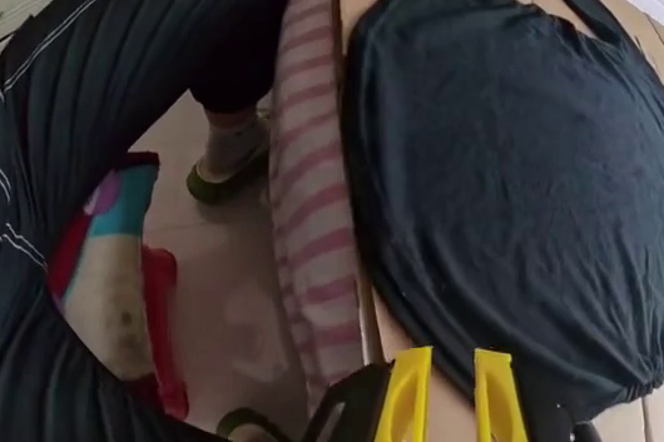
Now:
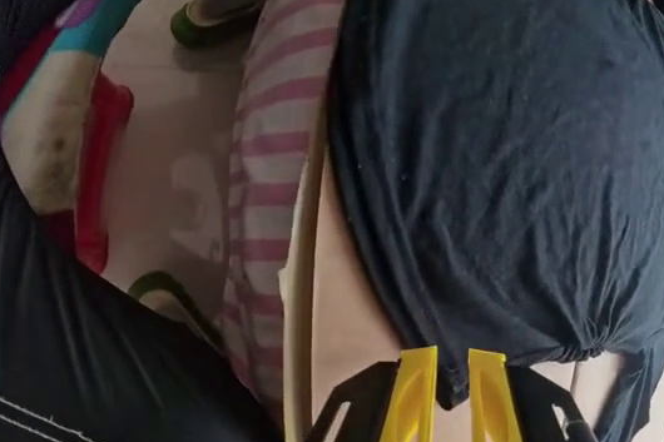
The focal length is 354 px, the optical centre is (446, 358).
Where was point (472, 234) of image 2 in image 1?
[512, 319]
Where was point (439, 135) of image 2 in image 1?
[457, 246]
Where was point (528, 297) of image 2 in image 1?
[579, 354]
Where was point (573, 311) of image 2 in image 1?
[624, 353]
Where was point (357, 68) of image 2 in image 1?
[373, 212]
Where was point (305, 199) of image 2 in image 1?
[366, 335]
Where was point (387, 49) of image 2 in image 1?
[391, 188]
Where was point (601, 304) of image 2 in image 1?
[649, 337]
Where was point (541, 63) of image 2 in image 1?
[520, 144]
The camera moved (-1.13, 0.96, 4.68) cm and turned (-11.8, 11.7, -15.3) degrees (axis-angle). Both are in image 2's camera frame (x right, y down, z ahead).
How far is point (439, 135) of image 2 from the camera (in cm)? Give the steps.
Match in image 1: (457, 246)
Lens distortion: too large to triangulate
Depth by eye ≈ 28.7 cm
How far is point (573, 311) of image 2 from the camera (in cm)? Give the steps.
Match in image 1: (624, 353)
Lens distortion: too large to triangulate
Depth by eye ≈ 45.0 cm
